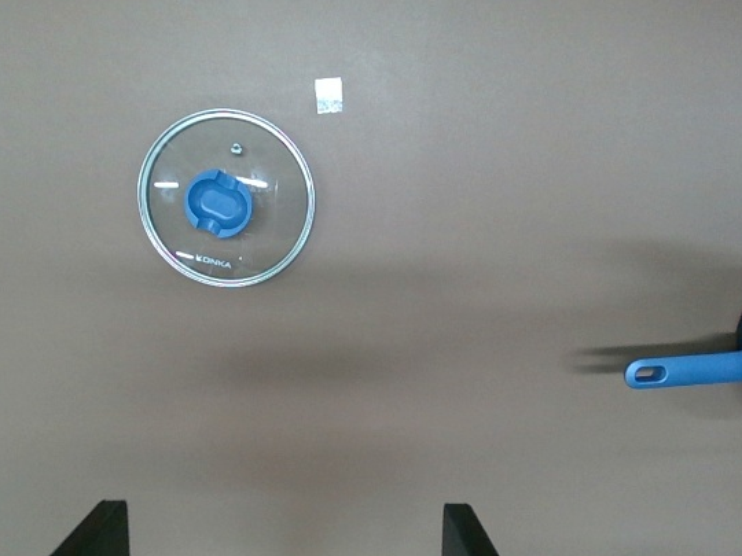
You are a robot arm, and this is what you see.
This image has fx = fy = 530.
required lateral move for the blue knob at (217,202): left
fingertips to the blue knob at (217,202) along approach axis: 32.8 cm
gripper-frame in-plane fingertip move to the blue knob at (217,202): 8.4 cm left / 13.3 cm up
